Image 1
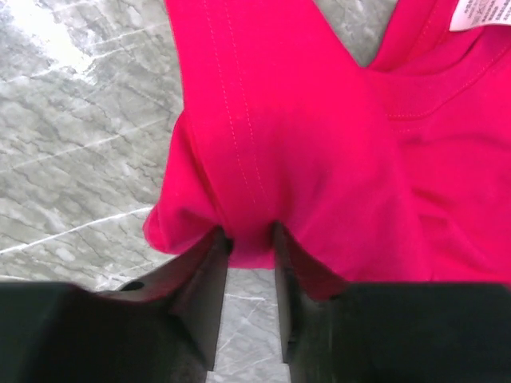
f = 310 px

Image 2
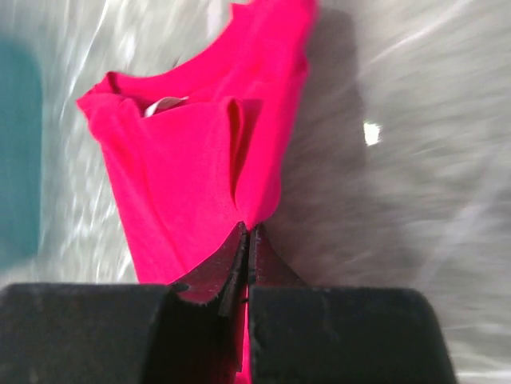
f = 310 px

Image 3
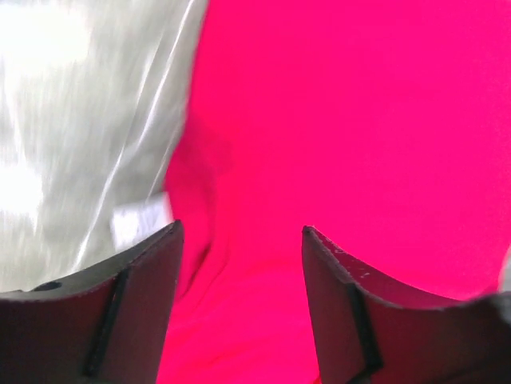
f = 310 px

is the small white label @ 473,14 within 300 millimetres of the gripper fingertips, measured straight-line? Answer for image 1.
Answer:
yes
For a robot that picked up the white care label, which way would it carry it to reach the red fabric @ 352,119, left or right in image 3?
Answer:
right
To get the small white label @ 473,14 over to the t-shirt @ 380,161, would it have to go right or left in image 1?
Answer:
left
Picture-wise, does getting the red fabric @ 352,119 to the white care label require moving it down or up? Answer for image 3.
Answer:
down
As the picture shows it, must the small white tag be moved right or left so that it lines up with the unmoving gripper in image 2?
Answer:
right
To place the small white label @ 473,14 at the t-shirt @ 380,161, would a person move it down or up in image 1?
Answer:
down
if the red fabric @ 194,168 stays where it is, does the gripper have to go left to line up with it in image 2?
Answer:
yes
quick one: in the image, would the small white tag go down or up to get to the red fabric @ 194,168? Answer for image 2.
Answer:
down
